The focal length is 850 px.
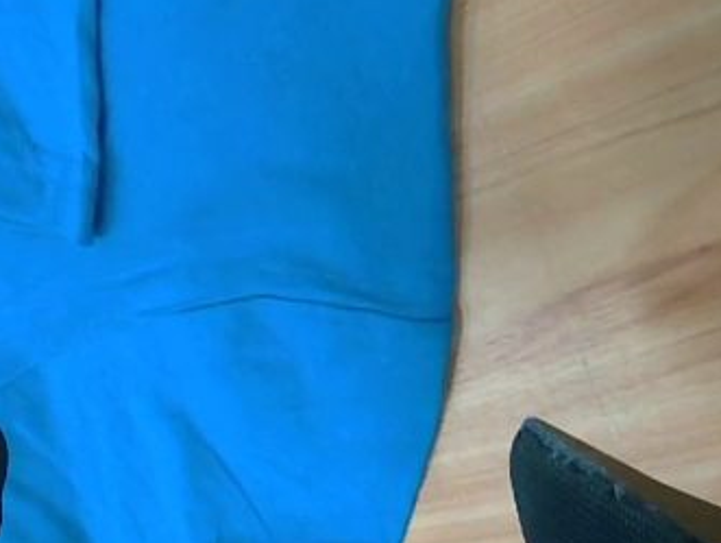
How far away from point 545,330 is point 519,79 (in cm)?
5.3

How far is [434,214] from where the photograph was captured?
0.19 meters

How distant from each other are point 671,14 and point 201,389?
5.84 inches

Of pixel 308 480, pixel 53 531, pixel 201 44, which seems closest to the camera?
pixel 201 44

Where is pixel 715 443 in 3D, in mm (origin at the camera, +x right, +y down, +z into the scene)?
(72, 35, 177)

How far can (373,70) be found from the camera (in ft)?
0.62

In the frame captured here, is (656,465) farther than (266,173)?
No

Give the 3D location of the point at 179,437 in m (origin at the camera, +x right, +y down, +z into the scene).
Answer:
(-0.054, 0.049, 0.244)

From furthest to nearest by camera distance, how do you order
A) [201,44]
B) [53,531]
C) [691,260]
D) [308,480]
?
[53,531] > [308,480] > [201,44] > [691,260]

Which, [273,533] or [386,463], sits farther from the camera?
[273,533]

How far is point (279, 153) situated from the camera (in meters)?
0.20

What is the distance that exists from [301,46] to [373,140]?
1.06 inches

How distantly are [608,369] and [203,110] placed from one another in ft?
0.37

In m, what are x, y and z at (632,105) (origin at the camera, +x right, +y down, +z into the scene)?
(0.051, -0.031, 0.168)

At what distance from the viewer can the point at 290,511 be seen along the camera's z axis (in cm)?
23.2

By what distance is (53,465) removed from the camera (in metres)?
0.28

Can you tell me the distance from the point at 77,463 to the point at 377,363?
0.409ft

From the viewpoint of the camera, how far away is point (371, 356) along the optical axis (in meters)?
0.21

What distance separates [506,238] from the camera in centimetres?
18.6

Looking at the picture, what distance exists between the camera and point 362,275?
0.661ft

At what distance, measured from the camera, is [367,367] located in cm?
20.7

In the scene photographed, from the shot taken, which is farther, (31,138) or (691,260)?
(31,138)

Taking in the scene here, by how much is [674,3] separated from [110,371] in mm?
179
